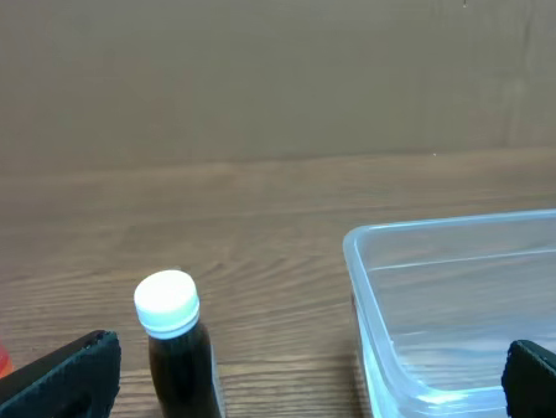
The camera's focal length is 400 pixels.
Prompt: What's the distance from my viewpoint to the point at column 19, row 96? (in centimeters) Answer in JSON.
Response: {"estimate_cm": 57.1}

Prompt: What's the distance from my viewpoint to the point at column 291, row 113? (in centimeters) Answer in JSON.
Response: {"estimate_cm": 59.1}

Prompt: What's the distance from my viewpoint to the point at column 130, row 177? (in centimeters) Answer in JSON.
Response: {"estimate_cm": 59.1}

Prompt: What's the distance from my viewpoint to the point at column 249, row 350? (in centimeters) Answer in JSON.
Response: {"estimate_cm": 30.7}

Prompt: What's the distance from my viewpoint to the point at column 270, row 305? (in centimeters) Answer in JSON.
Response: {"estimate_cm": 34.7}

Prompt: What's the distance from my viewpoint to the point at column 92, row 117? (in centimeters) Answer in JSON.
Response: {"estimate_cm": 58.7}

